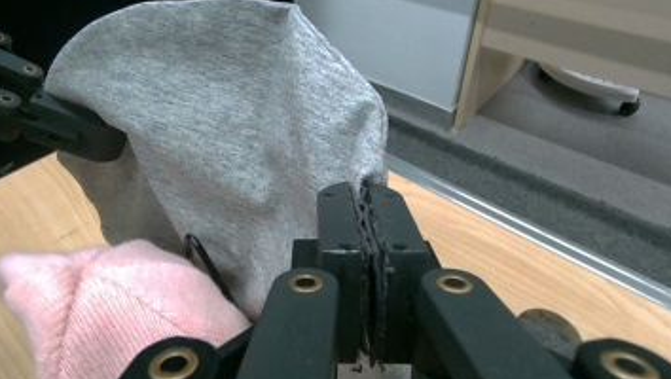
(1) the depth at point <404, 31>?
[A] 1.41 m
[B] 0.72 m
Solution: A
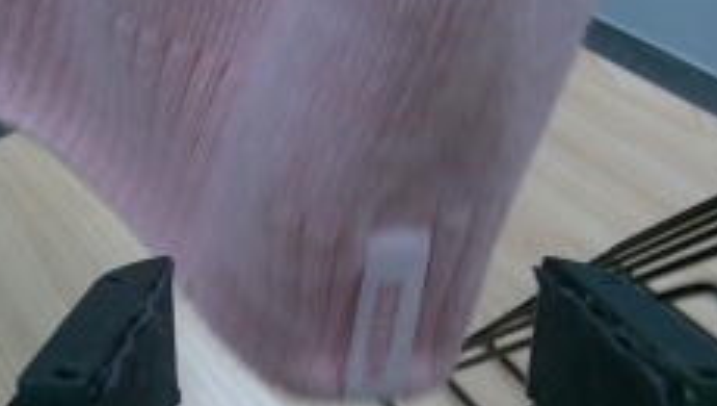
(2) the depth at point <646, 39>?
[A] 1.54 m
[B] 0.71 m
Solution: A
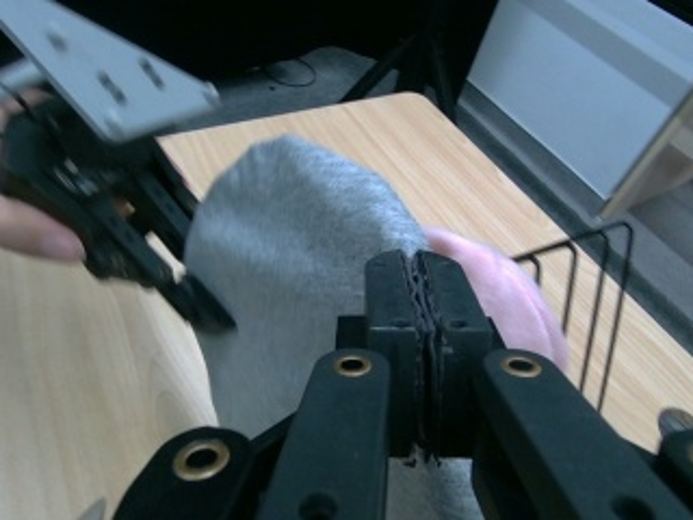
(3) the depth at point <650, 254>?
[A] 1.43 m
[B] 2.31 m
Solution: A
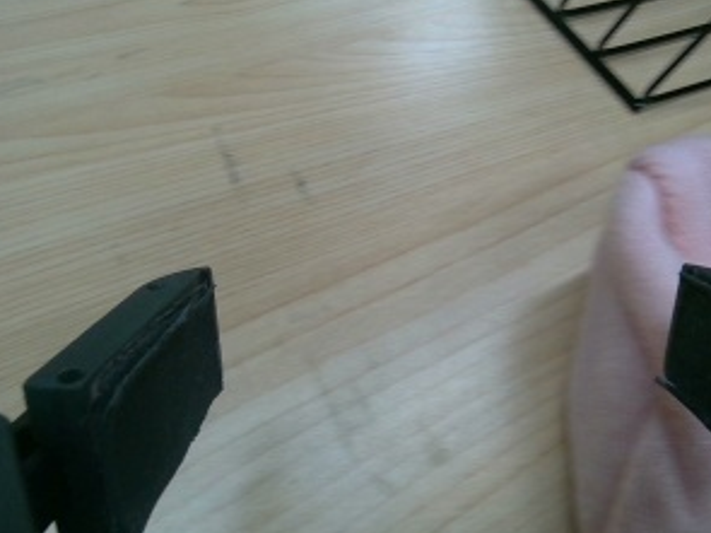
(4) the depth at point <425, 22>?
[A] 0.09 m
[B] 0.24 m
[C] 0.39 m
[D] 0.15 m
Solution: B
